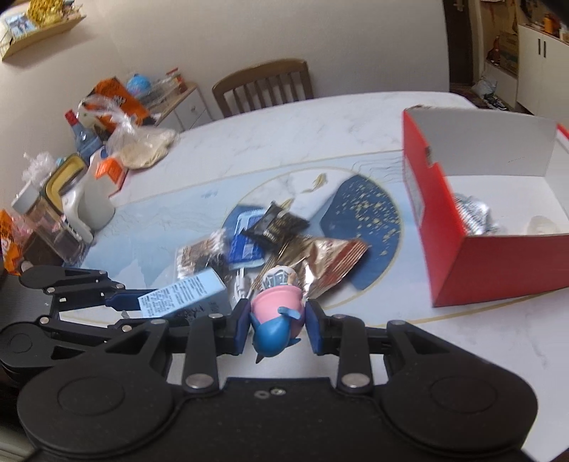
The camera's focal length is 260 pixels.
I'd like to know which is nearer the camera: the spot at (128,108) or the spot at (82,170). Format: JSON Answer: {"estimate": "spot at (82,170)"}
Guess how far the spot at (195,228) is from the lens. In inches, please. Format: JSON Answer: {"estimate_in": 14.4}
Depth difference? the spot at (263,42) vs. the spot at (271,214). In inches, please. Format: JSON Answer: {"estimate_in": 22.2}
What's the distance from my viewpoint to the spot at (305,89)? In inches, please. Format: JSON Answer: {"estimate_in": 39.6}
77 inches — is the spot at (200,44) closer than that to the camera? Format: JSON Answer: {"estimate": true}
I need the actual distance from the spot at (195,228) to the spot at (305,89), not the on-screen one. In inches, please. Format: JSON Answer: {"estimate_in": 37.7}
